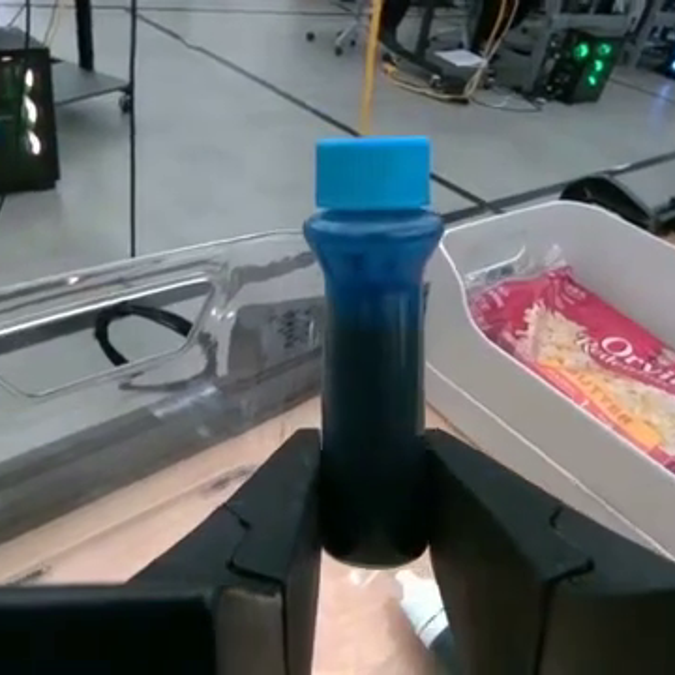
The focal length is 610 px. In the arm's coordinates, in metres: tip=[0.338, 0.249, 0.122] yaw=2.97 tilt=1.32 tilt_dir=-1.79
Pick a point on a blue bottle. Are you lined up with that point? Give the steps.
Blue bottle: pixel (366, 357)
Spot straight below the gripper: (366, 449)
Offset right in the image ≈ -0.006 m
Offset up in the image ≈ -0.006 m (as if seen from straight overhead; perspective puts the point's pixel above the landing spot)
Image right, in the arm's axes = (cos(yaw), sin(yaw)) = (cos(2.97), sin(2.97)) = (-0.985, 0.171)
Image up, in the arm's axes = (-sin(yaw), cos(yaw)) = (-0.171, -0.985)
Move = offset right × image right + offset up × image up = -0.006 × (-0.985, 0.171) + (-0.006) × (-0.171, -0.985) = (0.007, 0.005) m
Target = tip + move = (0.338, 0.249) + (0.007, 0.005) = (0.345, 0.254) m
Distance to move = √(0.007² + 0.005²) = 0.009 m
Lined up (within 0.02 m)? 0.009 < 0.02, so yes
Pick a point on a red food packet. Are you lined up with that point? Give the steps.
Red food packet: pixel (653, 392)
Spot straight below the gripper: (366, 449)
Offset right in the image ≈ 0.163 m
Offset up in the image ≈ 0.137 m
Image right, in the arm's axes = (cos(yaw), sin(yaw)) = (cos(2.97), sin(2.97)) = (-0.985, 0.171)
Image up, in the arm's axes = (-sin(yaw), cos(yaw)) = (-0.171, -0.985)
Move = offset right × image right + offset up × image up = 0.163 × (-0.985, 0.171) + 0.137 × (-0.171, -0.985) = (-0.184, -0.107) m
Target = tip + move = (0.338, 0.249) + (-0.184, -0.107) = (0.154, 0.142) m
Distance to move = √((-0.184)² + (-0.107)²) = 0.213 m
Lined up (within 0.02 m)? 0.213 ≥ 0.02, so no
